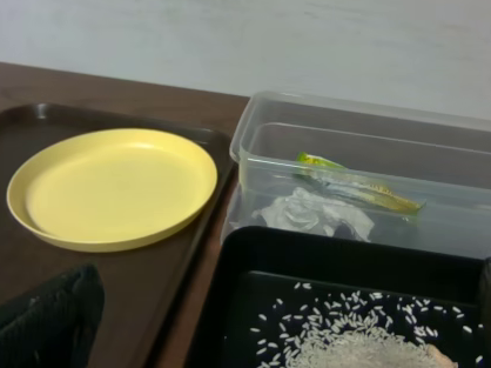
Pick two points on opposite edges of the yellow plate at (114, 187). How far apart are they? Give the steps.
True size ≈ 18.0 cm
Opposite edges: (8, 190), (213, 190)
Size in pixels = 213 − 8 = 205 px
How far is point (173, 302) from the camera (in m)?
0.273
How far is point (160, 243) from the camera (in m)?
0.325
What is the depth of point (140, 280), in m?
0.292
